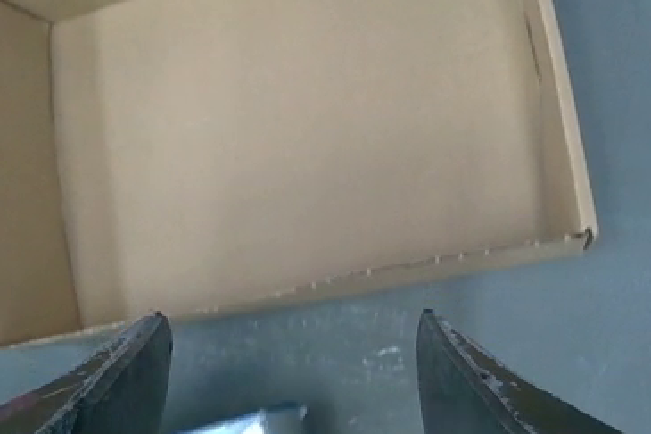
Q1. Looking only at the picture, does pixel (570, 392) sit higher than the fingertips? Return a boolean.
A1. False.

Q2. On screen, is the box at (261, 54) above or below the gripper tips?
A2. Above.

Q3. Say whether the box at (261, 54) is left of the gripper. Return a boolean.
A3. True

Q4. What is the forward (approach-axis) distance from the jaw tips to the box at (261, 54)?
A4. 0.21 metres.

